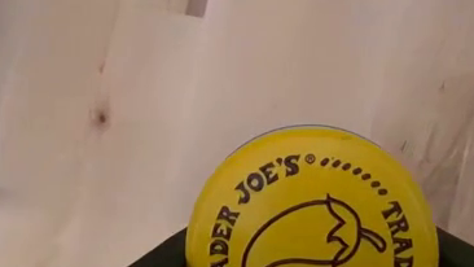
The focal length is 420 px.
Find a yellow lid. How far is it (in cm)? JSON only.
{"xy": [312, 237], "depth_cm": 7.4}
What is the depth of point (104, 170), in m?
0.206
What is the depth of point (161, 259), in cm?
8.1
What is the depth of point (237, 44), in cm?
20.2
